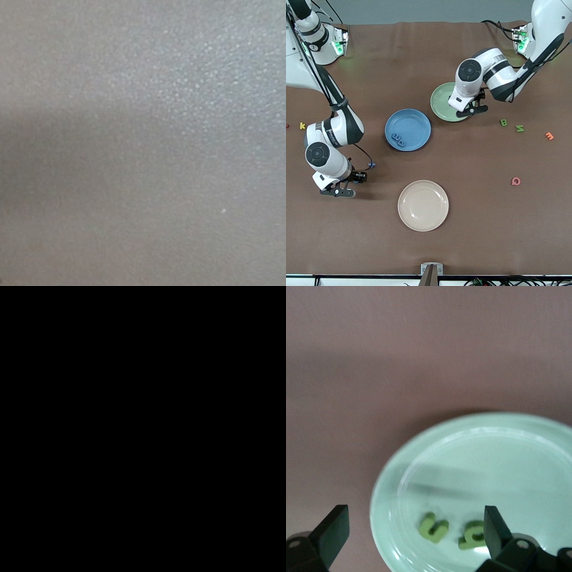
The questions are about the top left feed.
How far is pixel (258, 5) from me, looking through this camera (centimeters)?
14.9
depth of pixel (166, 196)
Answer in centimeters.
14.8
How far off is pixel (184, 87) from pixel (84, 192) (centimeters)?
4.2
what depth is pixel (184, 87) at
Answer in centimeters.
14.8
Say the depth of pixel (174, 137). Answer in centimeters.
14.8
